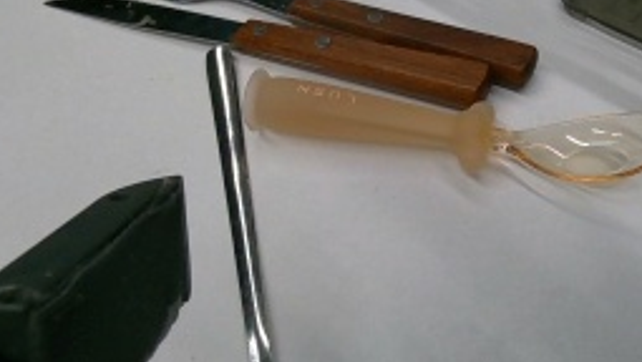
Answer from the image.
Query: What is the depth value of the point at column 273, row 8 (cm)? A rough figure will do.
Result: roughly 22 centimetres
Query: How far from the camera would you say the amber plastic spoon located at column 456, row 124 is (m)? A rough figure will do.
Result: roughly 0.16 metres
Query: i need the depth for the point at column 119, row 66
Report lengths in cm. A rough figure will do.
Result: roughly 22 centimetres
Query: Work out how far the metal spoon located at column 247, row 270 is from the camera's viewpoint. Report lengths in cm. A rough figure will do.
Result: roughly 16 centimetres
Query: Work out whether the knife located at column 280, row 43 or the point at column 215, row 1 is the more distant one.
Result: the point at column 215, row 1
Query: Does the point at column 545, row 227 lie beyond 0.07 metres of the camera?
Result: yes
